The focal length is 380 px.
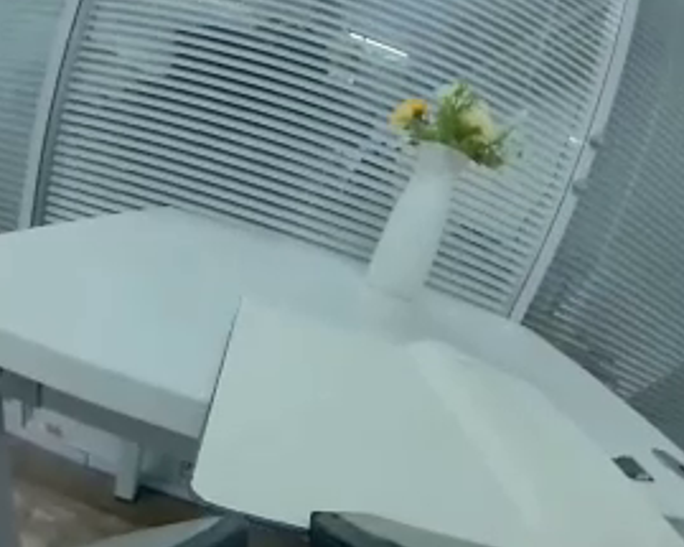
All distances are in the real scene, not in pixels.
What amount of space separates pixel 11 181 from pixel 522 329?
1.117 meters

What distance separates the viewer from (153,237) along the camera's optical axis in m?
0.400

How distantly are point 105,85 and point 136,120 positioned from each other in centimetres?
10.0

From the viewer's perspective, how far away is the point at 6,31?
56.5cm

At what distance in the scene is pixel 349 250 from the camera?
0.740 metres

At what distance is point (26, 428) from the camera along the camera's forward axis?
782mm

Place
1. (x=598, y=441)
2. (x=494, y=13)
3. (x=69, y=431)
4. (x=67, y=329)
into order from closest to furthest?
1. (x=67, y=329)
2. (x=598, y=441)
3. (x=494, y=13)
4. (x=69, y=431)

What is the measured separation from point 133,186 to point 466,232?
65.8 centimetres

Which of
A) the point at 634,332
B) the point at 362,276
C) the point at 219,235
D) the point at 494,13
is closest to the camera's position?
the point at 219,235

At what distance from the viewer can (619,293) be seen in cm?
84.5

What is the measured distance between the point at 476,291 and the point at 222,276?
1.945 ft

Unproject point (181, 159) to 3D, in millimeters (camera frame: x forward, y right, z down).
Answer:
(675, -294, -222)

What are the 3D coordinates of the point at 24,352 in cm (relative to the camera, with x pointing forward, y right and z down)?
(15.0, -15.8, 3.6)

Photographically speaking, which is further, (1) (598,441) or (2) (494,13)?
(2) (494,13)

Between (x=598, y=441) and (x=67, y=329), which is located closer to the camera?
(x=67, y=329)

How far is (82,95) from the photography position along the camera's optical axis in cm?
62.8

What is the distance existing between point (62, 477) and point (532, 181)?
4.349ft

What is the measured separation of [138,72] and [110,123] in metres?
0.111

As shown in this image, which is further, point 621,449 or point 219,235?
point 219,235

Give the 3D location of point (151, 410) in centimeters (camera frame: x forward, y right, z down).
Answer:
(16.2, -9.2, 6.6)

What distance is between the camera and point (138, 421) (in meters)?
0.182

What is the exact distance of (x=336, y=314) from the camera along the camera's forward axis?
365mm

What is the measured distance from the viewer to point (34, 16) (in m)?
0.569
